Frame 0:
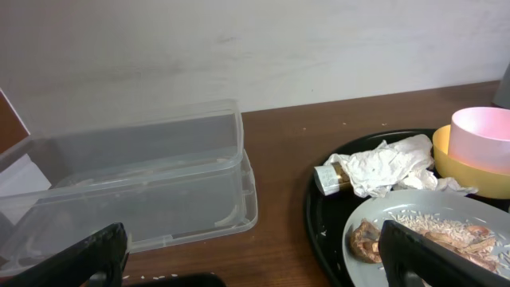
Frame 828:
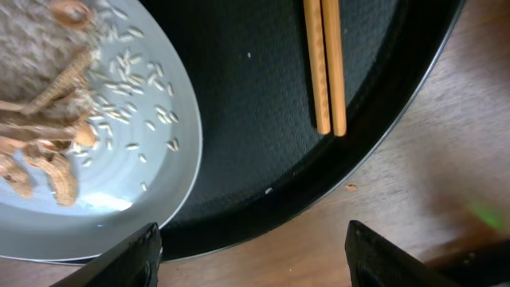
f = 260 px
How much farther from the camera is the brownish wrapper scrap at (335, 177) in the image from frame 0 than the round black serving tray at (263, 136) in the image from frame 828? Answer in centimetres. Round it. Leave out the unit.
16
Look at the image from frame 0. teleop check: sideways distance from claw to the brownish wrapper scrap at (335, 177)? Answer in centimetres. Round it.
right by 10
